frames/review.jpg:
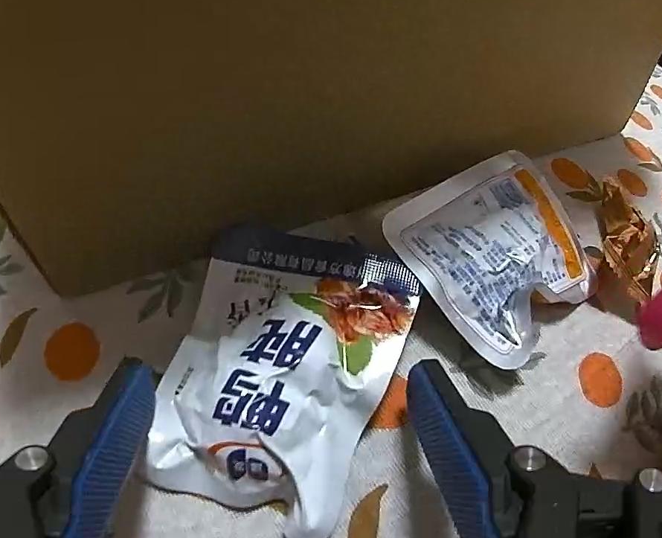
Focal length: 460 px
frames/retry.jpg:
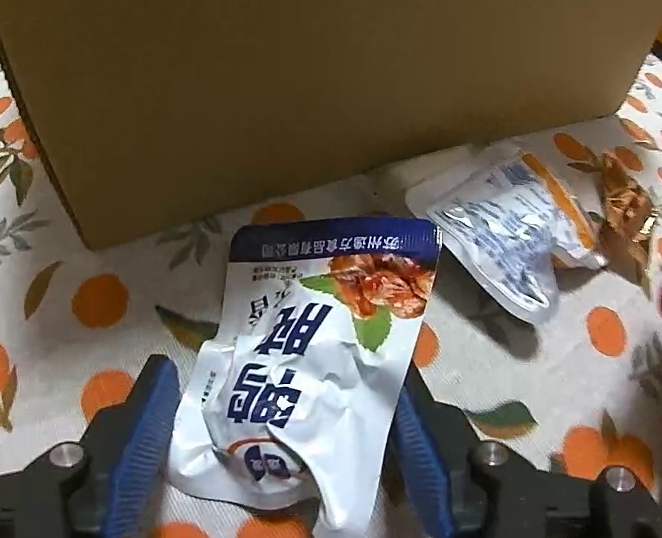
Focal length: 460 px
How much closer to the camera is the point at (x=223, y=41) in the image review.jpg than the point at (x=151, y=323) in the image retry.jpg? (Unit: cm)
4 centimeters
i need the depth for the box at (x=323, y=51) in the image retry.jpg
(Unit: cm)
12 centimeters
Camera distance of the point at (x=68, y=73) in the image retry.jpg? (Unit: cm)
9 centimeters
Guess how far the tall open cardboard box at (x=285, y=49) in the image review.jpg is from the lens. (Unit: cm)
10 centimeters
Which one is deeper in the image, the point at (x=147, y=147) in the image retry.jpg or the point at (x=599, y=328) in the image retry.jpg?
the point at (x=599, y=328) in the image retry.jpg
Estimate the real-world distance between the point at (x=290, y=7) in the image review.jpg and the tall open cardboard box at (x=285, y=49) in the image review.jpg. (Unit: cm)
1 centimeter
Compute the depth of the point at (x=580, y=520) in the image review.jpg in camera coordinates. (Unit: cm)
7 centimeters
